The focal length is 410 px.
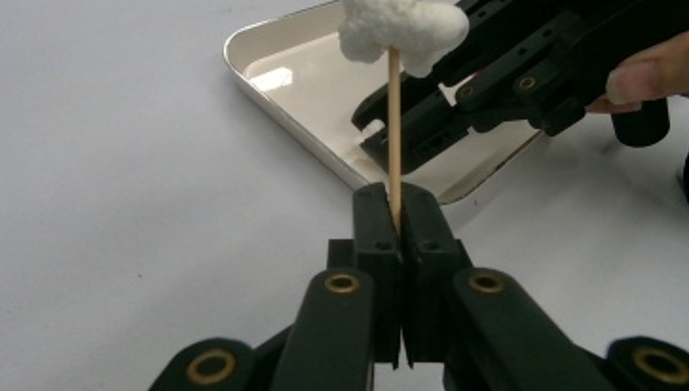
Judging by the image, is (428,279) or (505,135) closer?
(428,279)

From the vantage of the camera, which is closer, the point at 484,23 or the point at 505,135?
the point at 484,23

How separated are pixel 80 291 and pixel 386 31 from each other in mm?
129

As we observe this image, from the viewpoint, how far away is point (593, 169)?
8.57 inches

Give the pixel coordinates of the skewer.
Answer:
[393,109]

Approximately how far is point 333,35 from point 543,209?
16.5cm

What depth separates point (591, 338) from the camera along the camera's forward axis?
0.153 metres

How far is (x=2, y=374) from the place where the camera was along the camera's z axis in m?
0.121

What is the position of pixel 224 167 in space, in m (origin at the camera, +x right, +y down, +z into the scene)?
(-0.053, -0.012, 0.183)

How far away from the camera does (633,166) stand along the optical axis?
225 millimetres

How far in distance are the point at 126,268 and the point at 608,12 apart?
0.184 metres

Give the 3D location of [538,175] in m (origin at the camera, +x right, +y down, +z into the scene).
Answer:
(0.099, -0.010, 0.209)

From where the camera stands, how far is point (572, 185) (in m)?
0.208

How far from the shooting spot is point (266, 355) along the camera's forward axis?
63 mm

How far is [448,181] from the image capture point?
0.195 meters

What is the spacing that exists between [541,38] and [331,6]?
15.1cm

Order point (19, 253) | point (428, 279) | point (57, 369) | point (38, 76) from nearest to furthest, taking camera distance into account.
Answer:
point (428, 279), point (57, 369), point (19, 253), point (38, 76)

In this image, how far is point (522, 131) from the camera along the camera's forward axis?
227 mm
